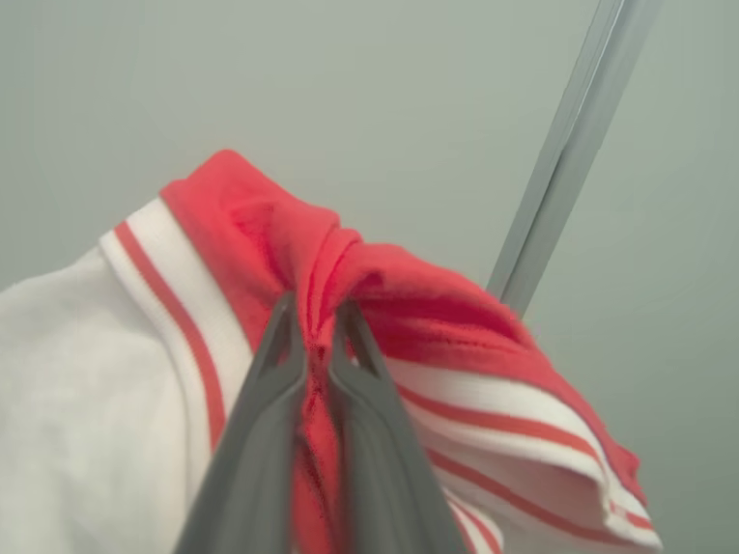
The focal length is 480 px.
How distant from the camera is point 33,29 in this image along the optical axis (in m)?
0.40

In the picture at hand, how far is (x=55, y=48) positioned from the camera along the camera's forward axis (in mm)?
409

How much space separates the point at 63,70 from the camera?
0.42 m

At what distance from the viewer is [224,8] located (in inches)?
17.37

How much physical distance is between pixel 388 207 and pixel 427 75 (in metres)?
0.15

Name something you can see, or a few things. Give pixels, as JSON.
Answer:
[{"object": "garment", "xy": [402, 298]}]

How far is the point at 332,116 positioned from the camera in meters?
0.51

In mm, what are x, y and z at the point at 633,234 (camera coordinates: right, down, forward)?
(354, -59, 671)

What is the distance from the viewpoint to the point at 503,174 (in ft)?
1.95

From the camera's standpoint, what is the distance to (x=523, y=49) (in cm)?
53.9

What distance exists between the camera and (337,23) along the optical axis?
477mm

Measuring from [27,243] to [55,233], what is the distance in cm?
3.3

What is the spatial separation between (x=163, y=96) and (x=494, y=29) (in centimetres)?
36.8

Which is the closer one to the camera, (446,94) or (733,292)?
(446,94)

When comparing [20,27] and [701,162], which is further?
[701,162]

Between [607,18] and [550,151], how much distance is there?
161mm

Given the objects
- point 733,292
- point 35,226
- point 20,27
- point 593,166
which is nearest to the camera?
point 20,27

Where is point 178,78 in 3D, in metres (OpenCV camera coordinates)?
(-0.196, -0.203, 0.455)
